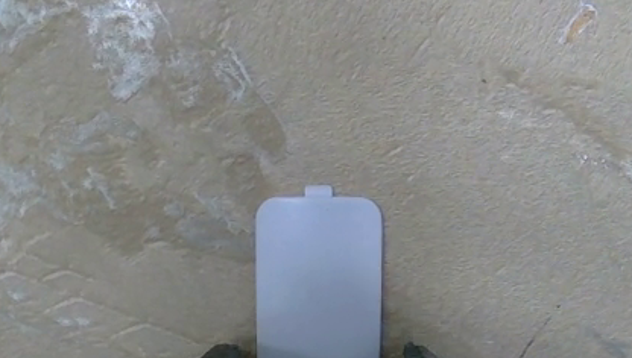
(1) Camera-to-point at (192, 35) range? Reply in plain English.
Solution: Looking through the camera, the point at (192, 35) is about 0.142m away.
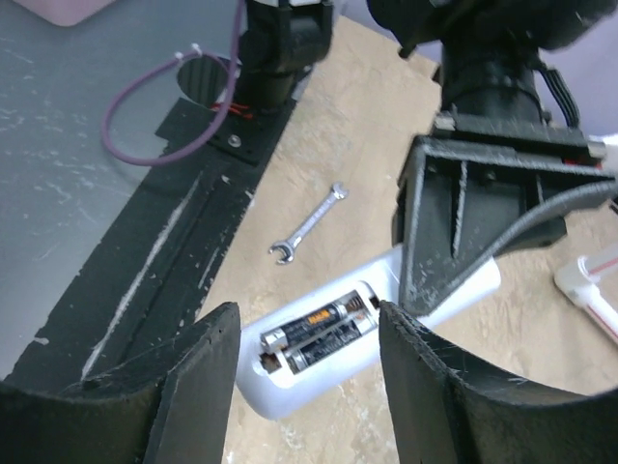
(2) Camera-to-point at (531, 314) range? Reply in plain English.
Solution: Looking through the camera, the point at (531, 314) is about 0.498m away.
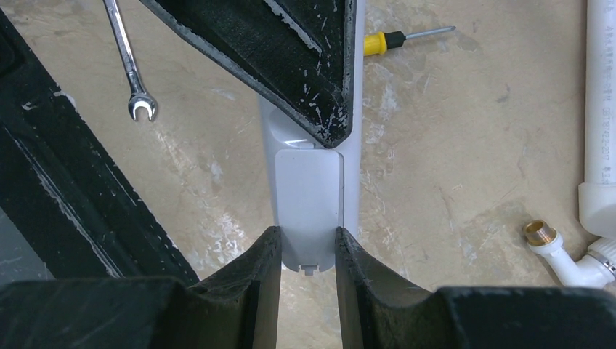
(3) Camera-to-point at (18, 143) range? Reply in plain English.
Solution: Looking through the camera, the point at (18, 143) is about 0.284m away.
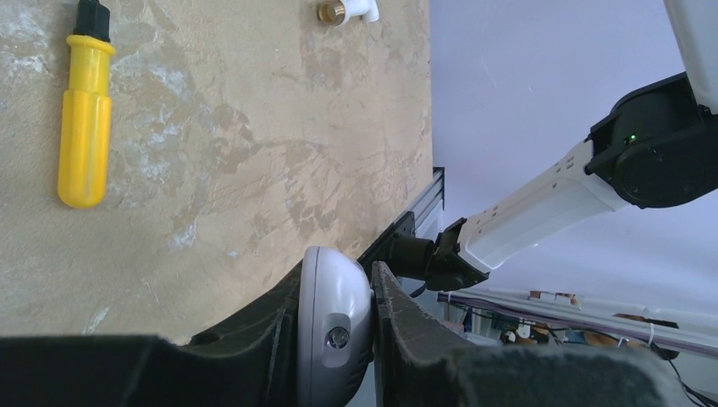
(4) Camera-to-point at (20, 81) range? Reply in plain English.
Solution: Looking through the camera, the point at (20, 81) is about 0.161m away.
